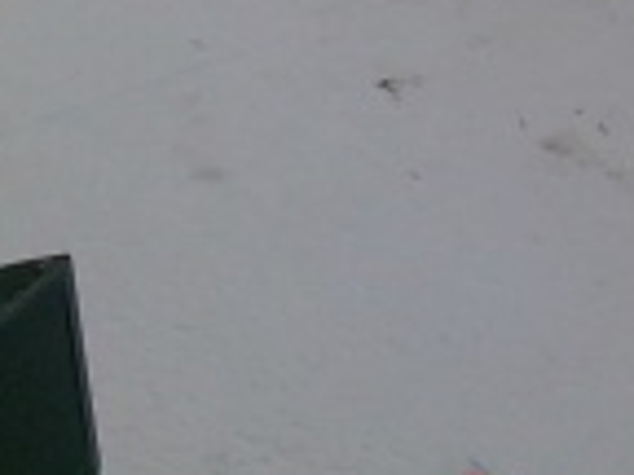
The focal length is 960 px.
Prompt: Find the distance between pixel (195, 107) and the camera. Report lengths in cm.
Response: 25.3cm

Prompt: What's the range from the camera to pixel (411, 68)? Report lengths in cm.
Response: 27.0cm

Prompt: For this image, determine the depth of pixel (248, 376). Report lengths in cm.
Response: 17.5cm

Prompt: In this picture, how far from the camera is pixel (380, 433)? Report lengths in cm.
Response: 16.3cm

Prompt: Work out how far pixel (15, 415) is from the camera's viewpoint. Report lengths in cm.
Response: 8.5cm

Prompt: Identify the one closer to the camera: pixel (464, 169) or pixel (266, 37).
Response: pixel (464, 169)

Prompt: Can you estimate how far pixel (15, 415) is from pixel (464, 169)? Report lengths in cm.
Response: 15.9cm

